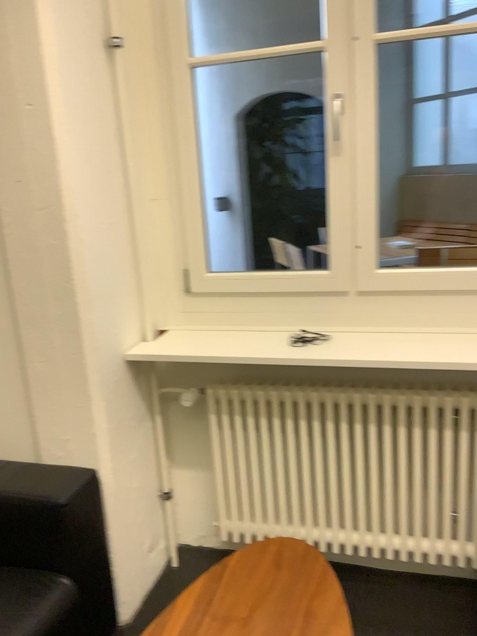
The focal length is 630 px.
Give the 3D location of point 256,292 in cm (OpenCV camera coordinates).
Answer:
(6, -9, 229)

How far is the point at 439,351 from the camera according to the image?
1864 mm

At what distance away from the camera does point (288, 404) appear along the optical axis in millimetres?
2129

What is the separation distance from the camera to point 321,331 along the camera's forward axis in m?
2.17

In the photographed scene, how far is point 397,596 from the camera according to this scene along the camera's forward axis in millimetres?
2158

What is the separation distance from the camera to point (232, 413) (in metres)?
2.21

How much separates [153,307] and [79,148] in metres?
0.68

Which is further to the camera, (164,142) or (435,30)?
(164,142)

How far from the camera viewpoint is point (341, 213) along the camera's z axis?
211 centimetres

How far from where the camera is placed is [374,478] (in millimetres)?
2072

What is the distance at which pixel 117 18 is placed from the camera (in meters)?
1.95

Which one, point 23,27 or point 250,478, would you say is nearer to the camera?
point 23,27

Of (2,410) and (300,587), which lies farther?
(2,410)

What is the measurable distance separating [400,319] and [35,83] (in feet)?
4.41

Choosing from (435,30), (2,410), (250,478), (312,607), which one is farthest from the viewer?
(250,478)

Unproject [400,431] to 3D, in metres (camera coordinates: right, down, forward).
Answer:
(0.52, 0.36, 2.01)

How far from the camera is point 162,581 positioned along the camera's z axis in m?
2.27

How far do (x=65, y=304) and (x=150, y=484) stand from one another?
2.41 ft

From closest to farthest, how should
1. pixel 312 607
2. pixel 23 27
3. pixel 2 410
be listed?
pixel 312 607
pixel 23 27
pixel 2 410

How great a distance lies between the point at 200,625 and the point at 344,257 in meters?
1.23

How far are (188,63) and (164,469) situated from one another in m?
1.47

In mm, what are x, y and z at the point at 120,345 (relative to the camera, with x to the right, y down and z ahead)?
(-376, 89, 2008)

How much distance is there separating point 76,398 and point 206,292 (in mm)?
641
